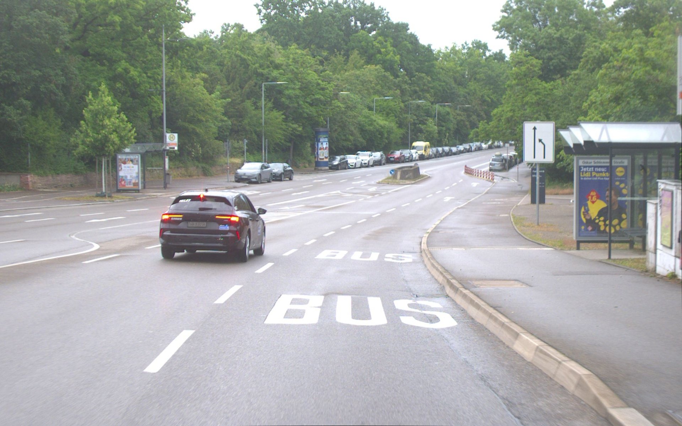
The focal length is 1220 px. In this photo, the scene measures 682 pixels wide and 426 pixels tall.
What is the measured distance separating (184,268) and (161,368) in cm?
1163

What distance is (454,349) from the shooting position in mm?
11902

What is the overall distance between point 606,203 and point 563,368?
19.9 metres

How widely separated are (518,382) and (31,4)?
214 feet

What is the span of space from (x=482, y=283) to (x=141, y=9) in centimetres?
6295

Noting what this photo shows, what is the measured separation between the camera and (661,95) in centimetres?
3272

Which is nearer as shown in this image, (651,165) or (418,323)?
(418,323)

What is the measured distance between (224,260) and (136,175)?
156ft

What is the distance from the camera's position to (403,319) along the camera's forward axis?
14428 mm

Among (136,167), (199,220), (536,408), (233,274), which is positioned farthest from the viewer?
(136,167)

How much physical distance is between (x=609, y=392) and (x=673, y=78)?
2417 centimetres

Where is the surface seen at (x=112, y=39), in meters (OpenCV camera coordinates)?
(-14.40, -10.69, 77.25)

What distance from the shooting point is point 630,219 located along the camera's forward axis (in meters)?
29.1

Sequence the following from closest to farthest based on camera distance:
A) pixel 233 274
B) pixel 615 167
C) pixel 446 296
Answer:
pixel 446 296 < pixel 233 274 < pixel 615 167

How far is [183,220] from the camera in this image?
2334 cm

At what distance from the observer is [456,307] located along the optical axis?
644 inches

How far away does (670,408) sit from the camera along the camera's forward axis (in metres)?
8.02

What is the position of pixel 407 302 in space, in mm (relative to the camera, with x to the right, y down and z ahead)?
(947, 1290, 16846)

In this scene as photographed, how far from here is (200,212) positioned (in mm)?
23261

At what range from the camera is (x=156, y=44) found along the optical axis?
254ft

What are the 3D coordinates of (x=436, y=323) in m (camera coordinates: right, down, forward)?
(1.13, 1.32, 14.11)

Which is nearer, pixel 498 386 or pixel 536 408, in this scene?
pixel 536 408

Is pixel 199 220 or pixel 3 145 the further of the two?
pixel 3 145
